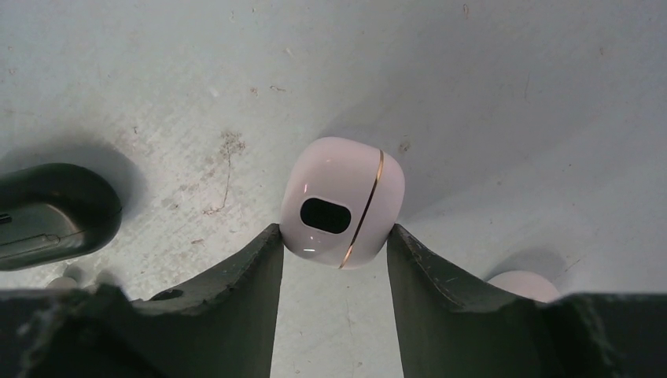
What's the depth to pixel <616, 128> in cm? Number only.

13.9

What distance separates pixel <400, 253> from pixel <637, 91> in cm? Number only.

11.7

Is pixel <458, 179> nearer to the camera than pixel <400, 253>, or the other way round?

pixel <400, 253>

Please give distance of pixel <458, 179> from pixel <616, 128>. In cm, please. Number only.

6.7

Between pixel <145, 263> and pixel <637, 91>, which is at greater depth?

pixel <145, 263>

